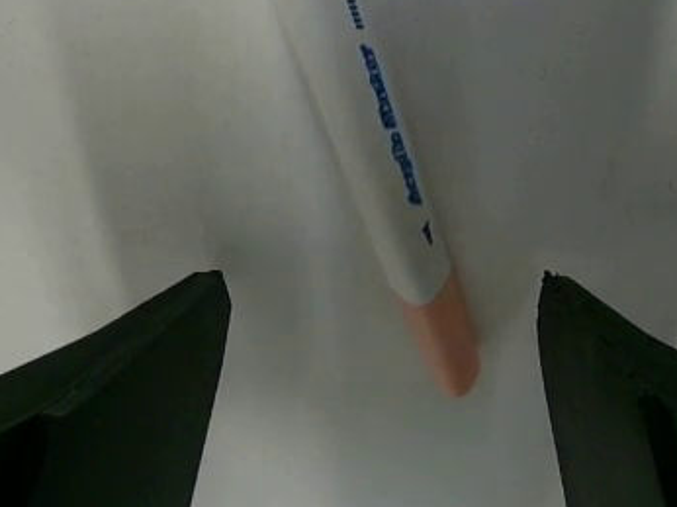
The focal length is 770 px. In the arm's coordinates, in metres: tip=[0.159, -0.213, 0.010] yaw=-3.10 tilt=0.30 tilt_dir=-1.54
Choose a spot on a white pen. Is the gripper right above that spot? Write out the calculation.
White pen: at (355, 79)
Spot straight below the gripper: (376, 272)
Error right in the image ≈ -0.002 m
Error up in the image ≈ 0.042 m
Image right, in the arm's axes = (cos(yaw), sin(yaw)) = (cos(-3.10), sin(-3.10)) = (-0.999, -0.042)
Image up, in the arm's axes = (-sin(yaw), cos(yaw)) = (0.042, -0.999)
Move = error right · image right + error up · image up = -0.002 · (-0.999, -0.042) + 0.042 · (0.042, -0.999) = (0.004, -0.042) m
New position = tip + move = (0.159, -0.213) + (0.004, -0.042) = (0.163, -0.255) m
Length of the move = √(0.004² + (-0.042)²) = 0.042 m
Lined up (within 0.02 m)? 0.042 ≥ 0.02, so no
